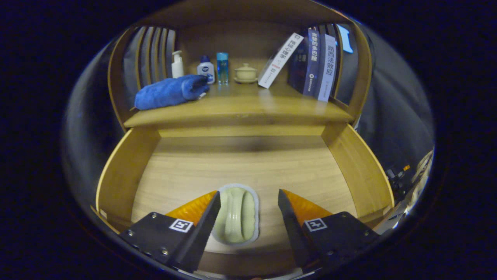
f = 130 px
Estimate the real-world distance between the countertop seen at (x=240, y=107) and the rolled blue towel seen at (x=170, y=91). 15.4 centimeters
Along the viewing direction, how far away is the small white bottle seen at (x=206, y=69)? 34.3 centimeters
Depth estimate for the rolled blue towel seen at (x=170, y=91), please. 19.7 centimeters
